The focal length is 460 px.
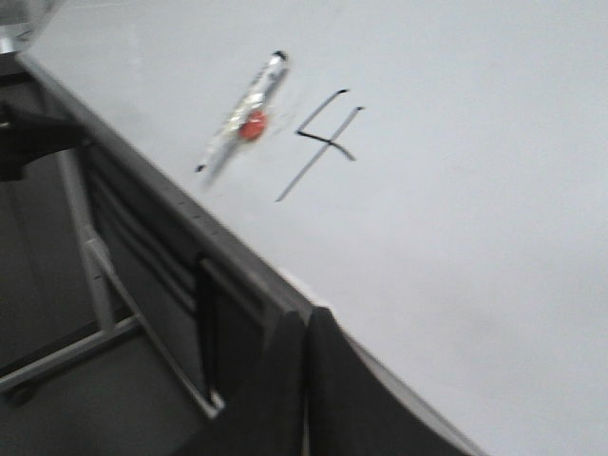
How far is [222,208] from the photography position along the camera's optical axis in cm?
41.3

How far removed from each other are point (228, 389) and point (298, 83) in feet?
1.443

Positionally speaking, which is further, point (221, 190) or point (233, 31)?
point (233, 31)

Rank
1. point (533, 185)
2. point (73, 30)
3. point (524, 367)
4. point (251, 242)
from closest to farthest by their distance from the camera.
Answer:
point (524, 367) → point (533, 185) → point (251, 242) → point (73, 30)

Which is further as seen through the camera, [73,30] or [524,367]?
[73,30]

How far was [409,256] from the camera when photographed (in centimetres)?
30.3

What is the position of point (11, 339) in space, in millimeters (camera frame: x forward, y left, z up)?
(1207, 762, -313)

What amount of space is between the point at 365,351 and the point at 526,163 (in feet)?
0.500

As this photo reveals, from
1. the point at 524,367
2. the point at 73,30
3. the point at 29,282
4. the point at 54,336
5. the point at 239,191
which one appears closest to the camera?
the point at 524,367

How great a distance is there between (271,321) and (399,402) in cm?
29.7

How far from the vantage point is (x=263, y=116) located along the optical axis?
16.75 inches

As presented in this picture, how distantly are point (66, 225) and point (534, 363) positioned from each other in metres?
1.143

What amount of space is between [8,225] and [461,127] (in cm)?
107.6

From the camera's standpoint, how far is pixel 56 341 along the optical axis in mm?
1293

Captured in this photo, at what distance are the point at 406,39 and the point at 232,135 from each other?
16.7 cm

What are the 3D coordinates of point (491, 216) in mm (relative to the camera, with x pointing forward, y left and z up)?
(285, -112, 1)

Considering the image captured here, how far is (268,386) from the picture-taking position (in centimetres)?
7.8

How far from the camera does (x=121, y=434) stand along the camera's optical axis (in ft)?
3.844

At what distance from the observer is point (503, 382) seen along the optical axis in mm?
250

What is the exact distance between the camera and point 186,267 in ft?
1.884

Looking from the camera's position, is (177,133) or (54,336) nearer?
(177,133)

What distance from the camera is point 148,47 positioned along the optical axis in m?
0.595

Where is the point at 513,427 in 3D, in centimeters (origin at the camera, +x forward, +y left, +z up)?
(24.0, -10.5, -10.7)
